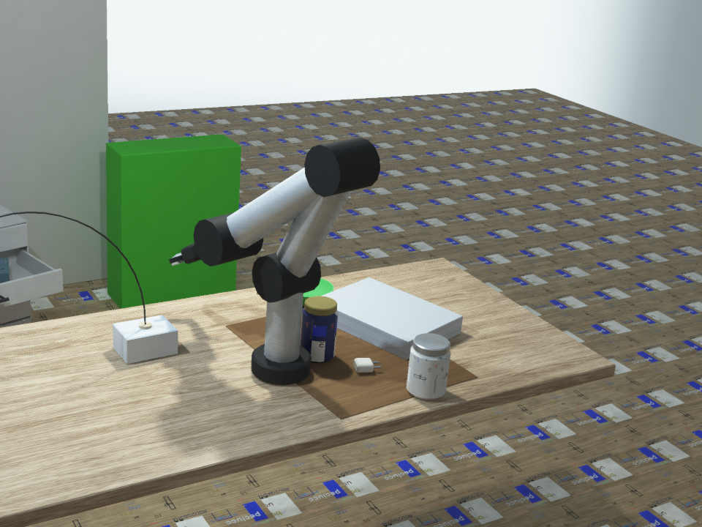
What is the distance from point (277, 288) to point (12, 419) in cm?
48.7

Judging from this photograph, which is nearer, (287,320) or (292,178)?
(292,178)

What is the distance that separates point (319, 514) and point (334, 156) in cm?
141.1

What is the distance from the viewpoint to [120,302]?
376.9 cm

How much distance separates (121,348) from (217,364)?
0.178 metres

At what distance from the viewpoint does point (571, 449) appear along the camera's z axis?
3.132 metres

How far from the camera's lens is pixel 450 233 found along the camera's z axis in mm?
4823

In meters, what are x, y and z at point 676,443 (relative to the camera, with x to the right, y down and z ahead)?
(1.027, 0.566, 3.214)

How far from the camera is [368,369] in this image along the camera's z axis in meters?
1.904

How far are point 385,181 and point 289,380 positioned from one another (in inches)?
146.57

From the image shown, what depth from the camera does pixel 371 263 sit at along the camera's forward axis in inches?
172.87

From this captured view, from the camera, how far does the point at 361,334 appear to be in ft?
6.674

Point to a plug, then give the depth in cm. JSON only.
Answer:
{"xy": [365, 365], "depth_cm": 190.2}

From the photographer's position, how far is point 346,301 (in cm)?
210.6

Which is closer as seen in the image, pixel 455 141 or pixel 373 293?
pixel 373 293

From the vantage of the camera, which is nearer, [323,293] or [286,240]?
[286,240]

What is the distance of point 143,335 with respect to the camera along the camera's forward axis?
6.133 ft

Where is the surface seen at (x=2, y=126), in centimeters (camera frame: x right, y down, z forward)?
(-122.9, -48.1, 359.7)
